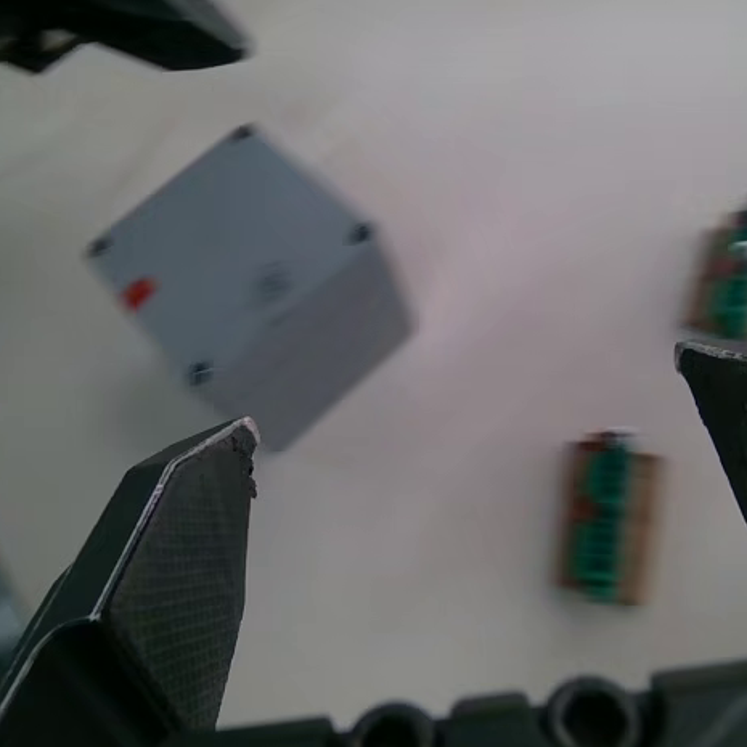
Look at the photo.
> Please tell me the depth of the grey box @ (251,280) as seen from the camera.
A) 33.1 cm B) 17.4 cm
B
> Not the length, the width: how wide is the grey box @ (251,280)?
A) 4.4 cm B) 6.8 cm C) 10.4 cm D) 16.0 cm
B
